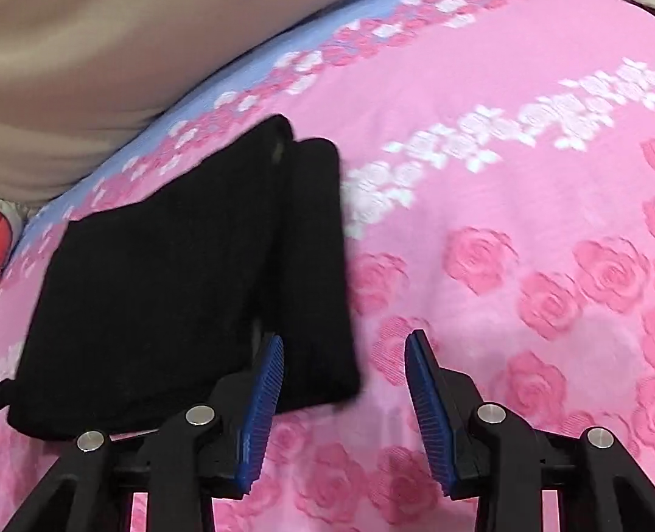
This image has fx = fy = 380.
Q1. Note to self: check how much farther the point at (501, 94) is from the camera than the point at (648, 126).
a) 7.3cm
b) 1.8cm
c) 3.6cm
A1. a) 7.3cm

Q2. Estimate the real-world distance between the point at (568, 416) and the point at (448, 417).
a) 7.6cm
b) 14.5cm
A2. a) 7.6cm

Q3. the depth at the point at (428, 382)?
a) 95.0cm
b) 43.5cm
c) 19.9cm
d) 9.1cm
A3. d) 9.1cm

Q4. Is the point at (568, 416) nearer to the camera than the point at (610, 134), or the other way round?
a) the point at (568, 416)
b) the point at (610, 134)
A4. a) the point at (568, 416)

Q5. In this picture, how far from the camera is the point at (192, 140)?
a) 65.3cm
b) 95.2cm
c) 44.8cm
A5. c) 44.8cm

